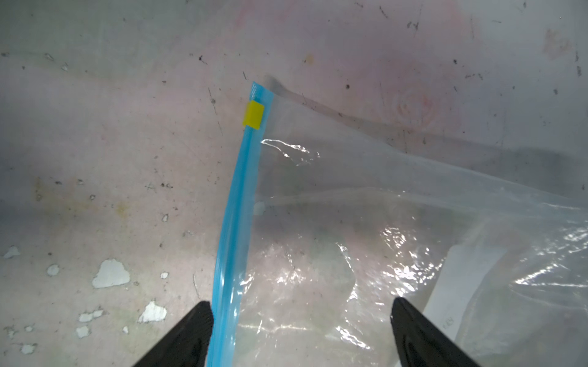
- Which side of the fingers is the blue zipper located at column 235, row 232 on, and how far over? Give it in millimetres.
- 42 millimetres to the left.
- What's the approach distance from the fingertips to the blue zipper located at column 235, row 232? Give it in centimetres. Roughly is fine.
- 6 centimetres.
